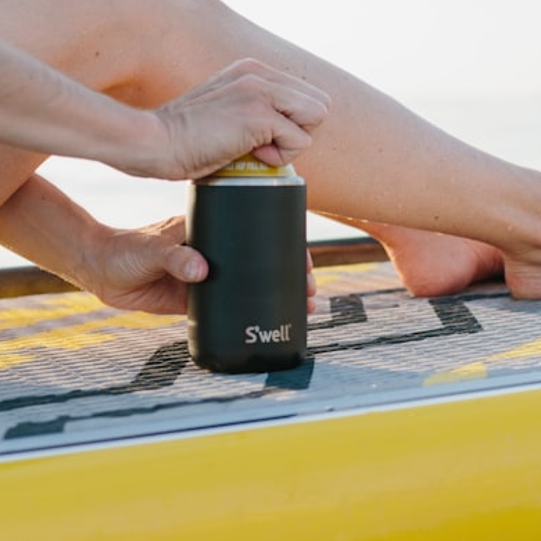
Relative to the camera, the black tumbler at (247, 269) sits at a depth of 1.45 meters.
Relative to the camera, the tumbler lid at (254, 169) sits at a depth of 1.44 meters.
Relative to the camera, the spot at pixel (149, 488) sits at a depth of 1.35 meters.
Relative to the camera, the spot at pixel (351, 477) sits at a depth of 1.40 meters.
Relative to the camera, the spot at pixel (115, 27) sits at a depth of 1.53 meters.
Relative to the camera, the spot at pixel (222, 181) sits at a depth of 1.43 meters.
